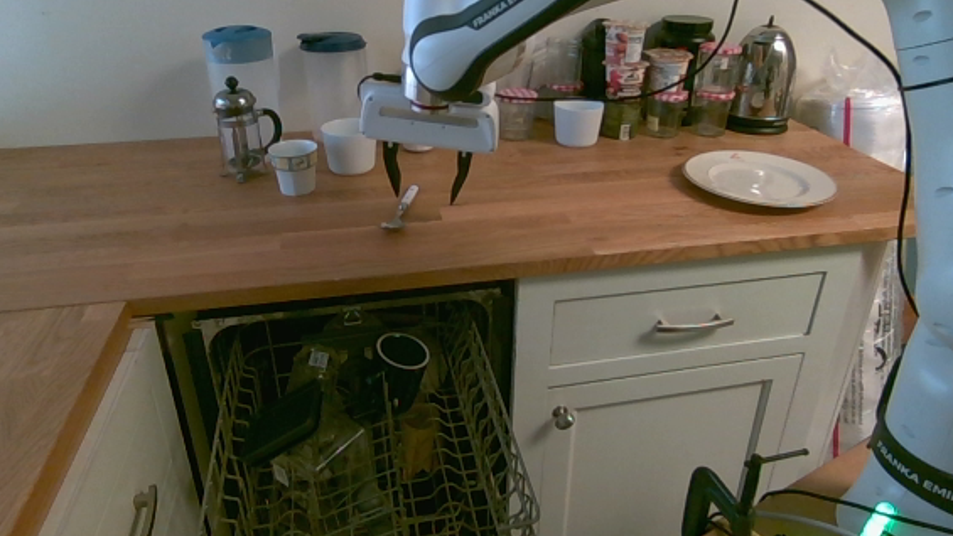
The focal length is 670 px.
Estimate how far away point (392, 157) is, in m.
1.00
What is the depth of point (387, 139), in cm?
98.0
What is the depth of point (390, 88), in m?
0.95
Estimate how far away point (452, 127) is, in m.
0.95
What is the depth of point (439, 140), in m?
0.96
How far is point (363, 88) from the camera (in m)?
0.96
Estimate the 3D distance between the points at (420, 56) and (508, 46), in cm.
10.6
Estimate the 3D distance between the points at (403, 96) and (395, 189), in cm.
15.7
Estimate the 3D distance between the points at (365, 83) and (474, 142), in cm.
17.6
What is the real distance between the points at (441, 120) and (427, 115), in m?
0.02
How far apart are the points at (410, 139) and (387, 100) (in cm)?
6.6
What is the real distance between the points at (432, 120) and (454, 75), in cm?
20.1
